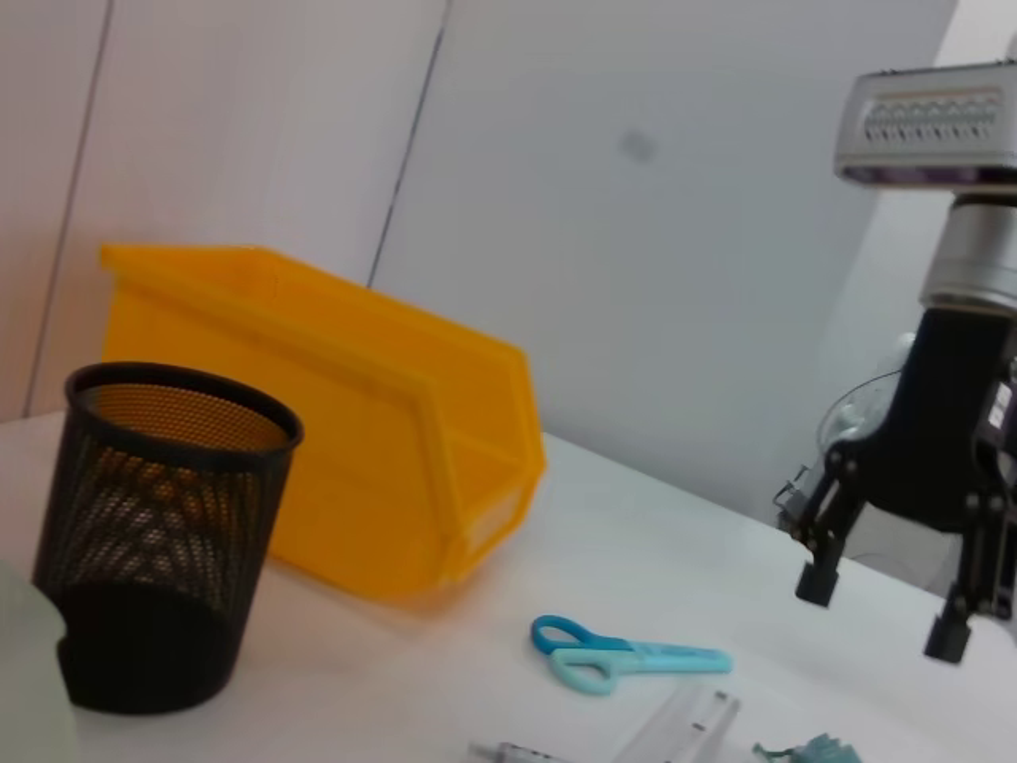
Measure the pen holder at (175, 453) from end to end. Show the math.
Physical size ≈ 12.6 cm
Edges: (131, 712), (191, 371)
Apparent size = √((191 - 131)² + (712 - 371)²) = 346 px
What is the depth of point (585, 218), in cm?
83.4
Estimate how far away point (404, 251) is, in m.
0.89
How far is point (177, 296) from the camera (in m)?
0.45
